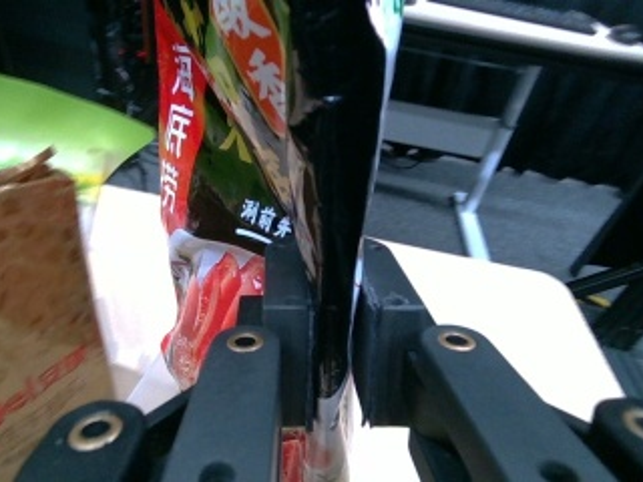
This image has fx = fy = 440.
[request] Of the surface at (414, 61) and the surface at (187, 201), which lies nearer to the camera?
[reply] the surface at (187, 201)
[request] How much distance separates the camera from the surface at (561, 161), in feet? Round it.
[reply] I'd estimate 7 ft.
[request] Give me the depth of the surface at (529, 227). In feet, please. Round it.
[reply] Roughly 6 ft from the viewpoint.
